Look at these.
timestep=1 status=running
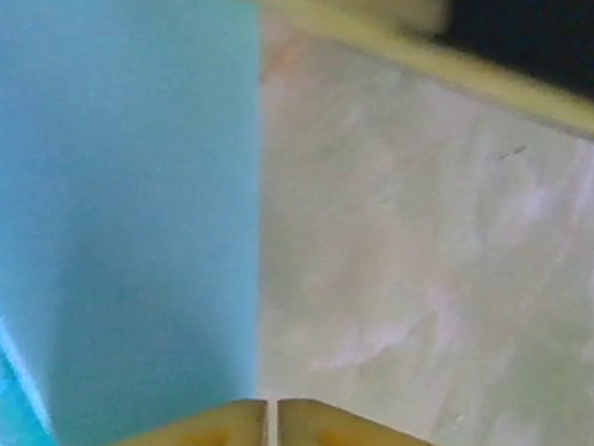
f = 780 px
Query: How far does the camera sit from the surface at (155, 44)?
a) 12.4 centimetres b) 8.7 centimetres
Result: b)
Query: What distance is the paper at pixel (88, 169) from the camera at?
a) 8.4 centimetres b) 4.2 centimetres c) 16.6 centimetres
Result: a)
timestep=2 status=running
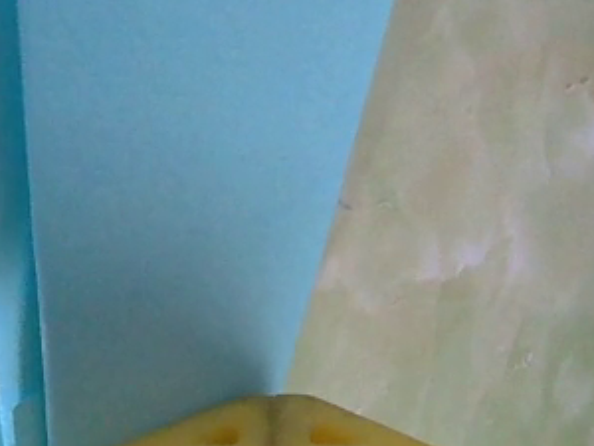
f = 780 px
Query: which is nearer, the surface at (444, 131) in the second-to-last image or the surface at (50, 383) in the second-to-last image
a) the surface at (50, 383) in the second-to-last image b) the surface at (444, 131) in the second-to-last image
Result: a)
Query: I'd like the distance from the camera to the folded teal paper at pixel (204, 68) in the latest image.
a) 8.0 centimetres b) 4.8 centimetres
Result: a)
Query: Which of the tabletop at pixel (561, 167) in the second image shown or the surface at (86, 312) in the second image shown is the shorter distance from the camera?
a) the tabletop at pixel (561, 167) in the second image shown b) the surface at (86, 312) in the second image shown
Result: b)
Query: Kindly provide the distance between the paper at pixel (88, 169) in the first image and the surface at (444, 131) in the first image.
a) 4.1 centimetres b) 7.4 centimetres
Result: b)
